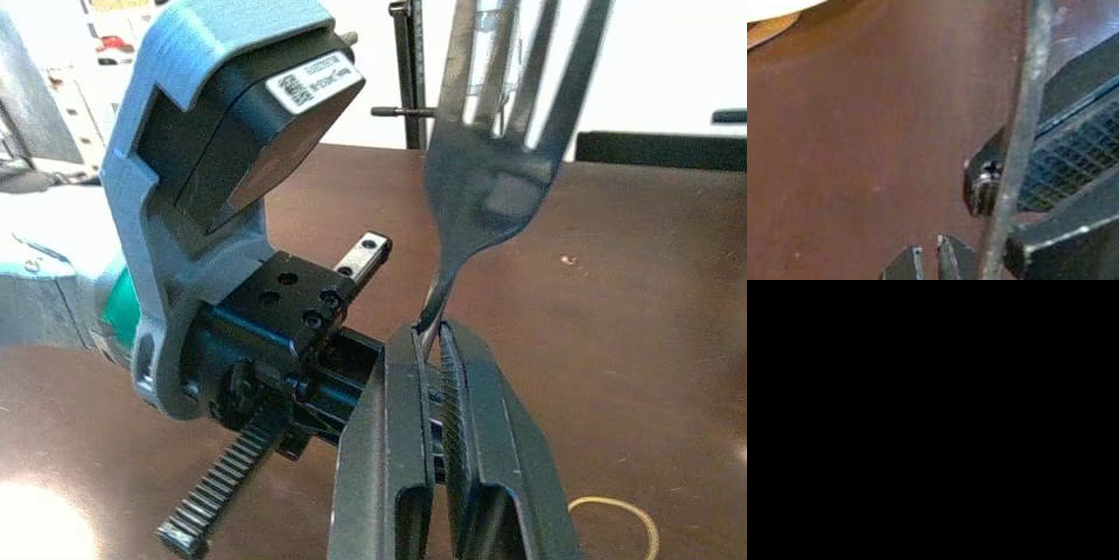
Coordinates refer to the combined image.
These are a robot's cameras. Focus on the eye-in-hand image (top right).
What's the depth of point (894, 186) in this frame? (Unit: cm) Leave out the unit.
25.1
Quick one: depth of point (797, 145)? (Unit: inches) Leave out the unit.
10.6
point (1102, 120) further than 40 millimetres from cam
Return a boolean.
true
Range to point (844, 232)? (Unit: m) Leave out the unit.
0.232
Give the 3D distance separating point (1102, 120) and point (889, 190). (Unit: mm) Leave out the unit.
176
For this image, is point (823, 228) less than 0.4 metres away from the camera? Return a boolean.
true
